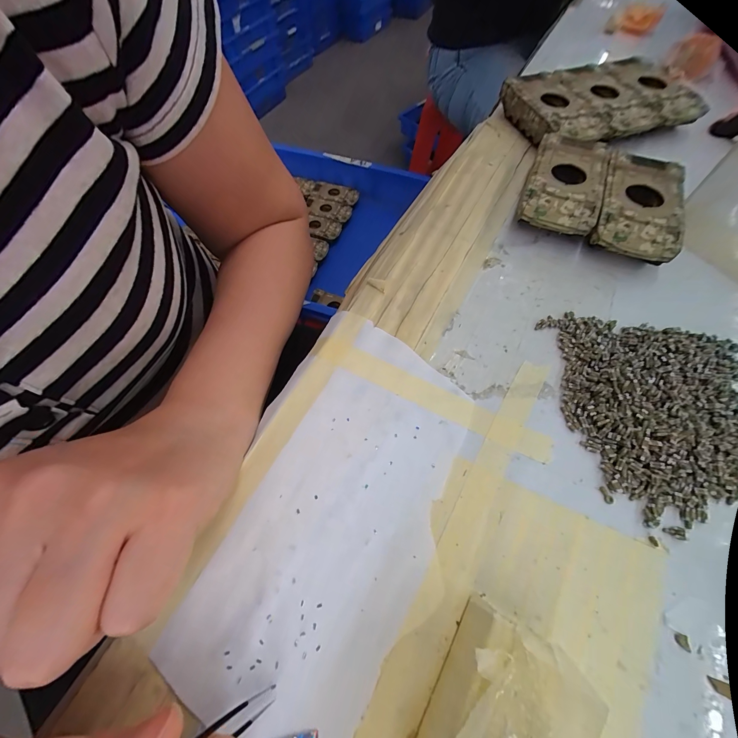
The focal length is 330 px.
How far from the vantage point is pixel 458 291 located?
215 millimetres

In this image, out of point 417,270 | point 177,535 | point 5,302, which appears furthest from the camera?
point 417,270

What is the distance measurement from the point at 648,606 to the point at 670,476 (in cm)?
5.9

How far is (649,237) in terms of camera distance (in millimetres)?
208

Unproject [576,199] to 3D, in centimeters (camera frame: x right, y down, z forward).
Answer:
(14.1, -11.6, 22.1)

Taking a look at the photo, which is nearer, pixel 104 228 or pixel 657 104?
pixel 104 228

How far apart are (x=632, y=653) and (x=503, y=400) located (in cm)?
11.5

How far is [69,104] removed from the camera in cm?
12.4

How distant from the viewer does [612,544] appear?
0.150 m

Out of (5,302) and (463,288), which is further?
(463,288)

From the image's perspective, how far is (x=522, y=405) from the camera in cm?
18.1

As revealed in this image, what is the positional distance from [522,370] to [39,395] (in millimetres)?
255

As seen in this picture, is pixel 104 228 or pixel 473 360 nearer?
pixel 104 228

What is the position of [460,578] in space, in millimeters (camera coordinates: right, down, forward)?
(40, 92, 144)

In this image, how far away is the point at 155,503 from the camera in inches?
4.19

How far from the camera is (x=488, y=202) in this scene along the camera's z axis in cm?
25.1

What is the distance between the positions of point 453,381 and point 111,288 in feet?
0.608

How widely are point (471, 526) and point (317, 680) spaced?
0.289 feet

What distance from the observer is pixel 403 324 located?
199 mm

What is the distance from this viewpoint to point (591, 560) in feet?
0.483

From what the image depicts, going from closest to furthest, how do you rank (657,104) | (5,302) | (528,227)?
(5,302)
(528,227)
(657,104)

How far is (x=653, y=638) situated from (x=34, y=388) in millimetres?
300

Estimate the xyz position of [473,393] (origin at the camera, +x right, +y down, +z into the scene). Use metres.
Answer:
(0.059, 0.014, 0.184)
